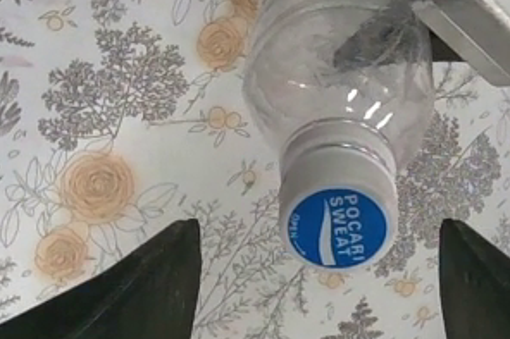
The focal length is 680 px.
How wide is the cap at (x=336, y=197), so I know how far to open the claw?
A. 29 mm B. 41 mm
A
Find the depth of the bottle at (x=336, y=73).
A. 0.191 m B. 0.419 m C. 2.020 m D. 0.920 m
A
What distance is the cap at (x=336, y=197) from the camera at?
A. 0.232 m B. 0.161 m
B
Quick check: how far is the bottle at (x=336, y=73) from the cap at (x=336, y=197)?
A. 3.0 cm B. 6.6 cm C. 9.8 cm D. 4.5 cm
D
